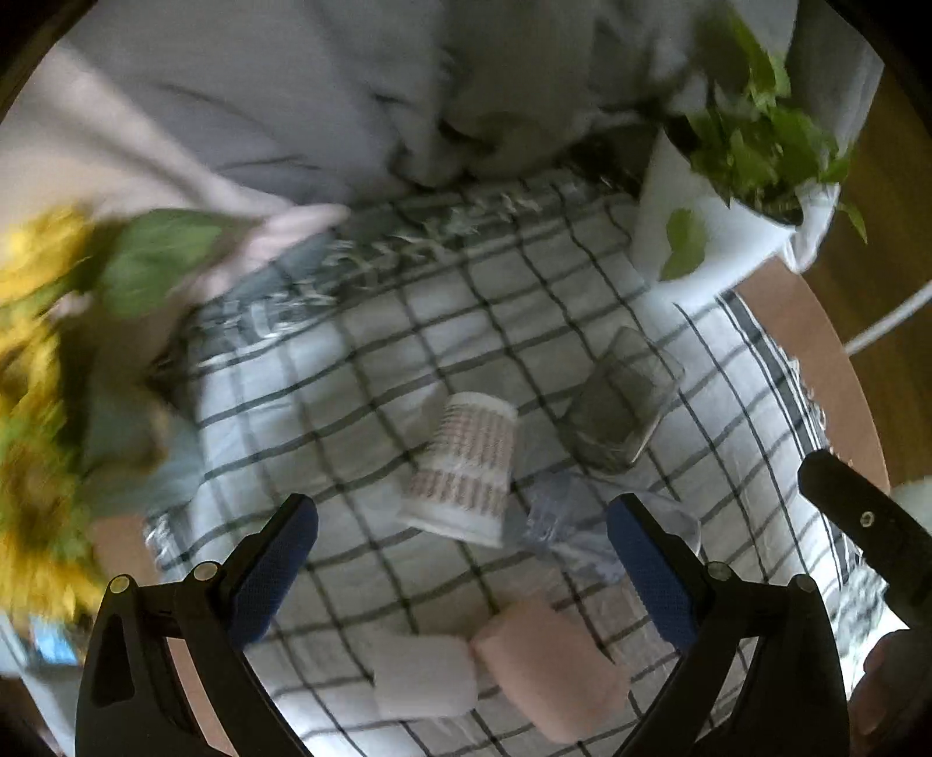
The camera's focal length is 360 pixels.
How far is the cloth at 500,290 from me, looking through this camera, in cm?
Approx. 31.6 cm.
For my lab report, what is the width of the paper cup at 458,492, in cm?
Approx. 5.5 cm.
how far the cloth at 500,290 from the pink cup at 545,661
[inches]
Approx. 11.8 in.
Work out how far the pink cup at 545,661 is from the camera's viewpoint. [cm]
Approx. 17.5 cm.
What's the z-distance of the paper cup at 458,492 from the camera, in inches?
Approx. 8.1 in.
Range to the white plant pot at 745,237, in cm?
Approx. 18.4 cm.
